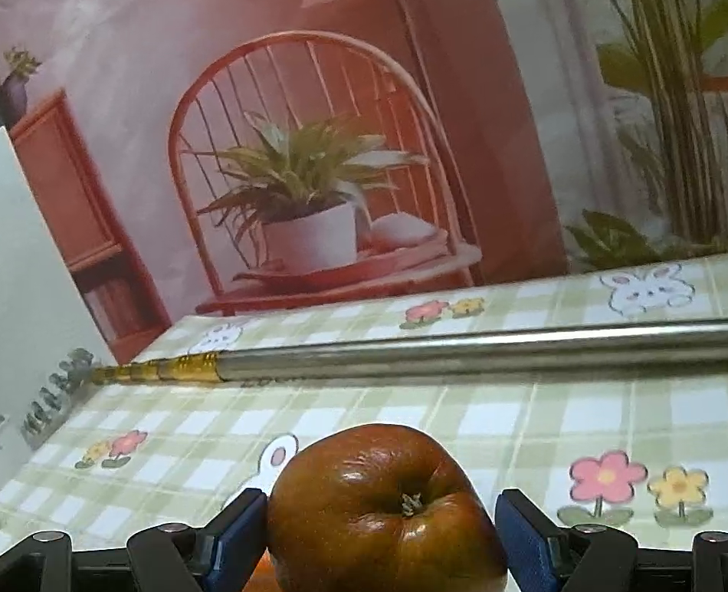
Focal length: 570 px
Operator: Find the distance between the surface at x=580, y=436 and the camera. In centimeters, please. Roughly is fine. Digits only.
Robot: 30
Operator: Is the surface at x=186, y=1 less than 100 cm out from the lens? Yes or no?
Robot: Yes.
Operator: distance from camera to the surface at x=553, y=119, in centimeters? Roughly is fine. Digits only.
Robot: 62
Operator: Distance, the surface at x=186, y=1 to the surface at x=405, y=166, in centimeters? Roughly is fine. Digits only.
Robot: 38
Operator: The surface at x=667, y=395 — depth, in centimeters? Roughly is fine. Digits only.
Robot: 30
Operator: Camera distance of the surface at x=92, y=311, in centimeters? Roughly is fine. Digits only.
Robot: 100
